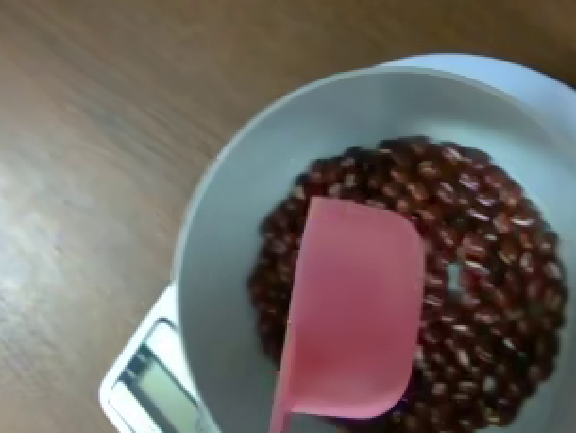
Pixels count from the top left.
The pink scoop at 359,265 is approximately one inch in width.
When the scale at 150,399 and the pink scoop at 359,265 are compared by camera distance, the farther is the scale.
The direct distance between the scale at 150,399 and the pink scoop at 359,265 works out to seven inches.
